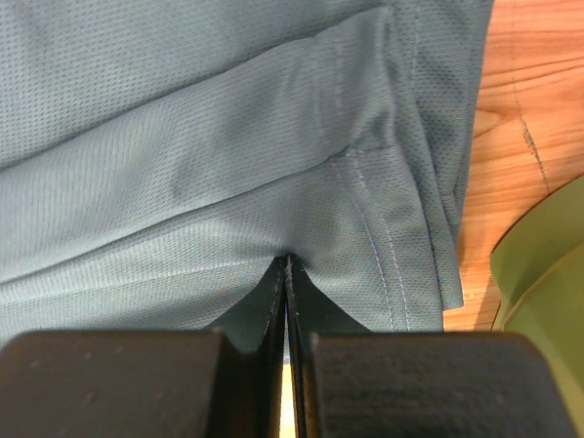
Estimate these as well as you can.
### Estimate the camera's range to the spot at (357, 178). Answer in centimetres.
12.9 cm.

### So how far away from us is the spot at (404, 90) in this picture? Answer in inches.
4.4 in.

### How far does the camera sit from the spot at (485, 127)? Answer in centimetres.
12.0 cm.

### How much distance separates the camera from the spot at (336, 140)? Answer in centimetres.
12.1 cm.

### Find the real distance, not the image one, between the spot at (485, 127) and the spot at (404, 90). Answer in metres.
0.031 m.

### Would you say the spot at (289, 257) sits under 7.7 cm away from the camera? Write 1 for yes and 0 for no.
0

